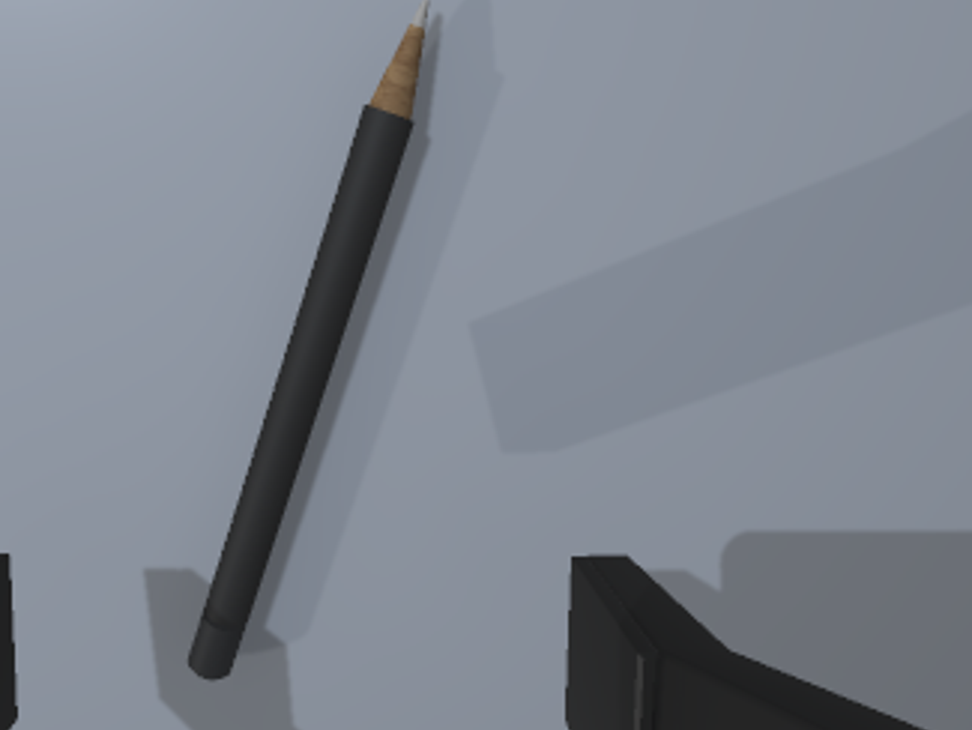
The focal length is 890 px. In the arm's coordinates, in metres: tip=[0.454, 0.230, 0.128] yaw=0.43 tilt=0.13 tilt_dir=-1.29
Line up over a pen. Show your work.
Pen: at (309, 354)
Going straight down, the gripper lands at: (313, 530)
Offset right in the picture ≈ 0.000 m
Offset up in the picture ≈ 0.034 m
Picture right, in the arm's axes = (cos(yaw), sin(yaw)) = (cos(0.43), sin(0.43)) = (0.909, 0.417)
Picture up, in the arm's axes = (-sin(yaw), cos(yaw)) = (-0.417, 0.909)
Move = offset right * picture right + offset up * picture up = 0.000 * (0.909, 0.417) + 0.034 * (-0.417, 0.909) = (-0.014, 0.031) m
Goal = tip + move = (0.454, 0.230) + (-0.014, 0.031) = (0.440, 0.261) m
Distance to move = sqrt((-0.014)^2 + 0.031^2) = 0.034 m
Lined up to begin with (within 0.02 m)? 0.034 >= 0.02, so no
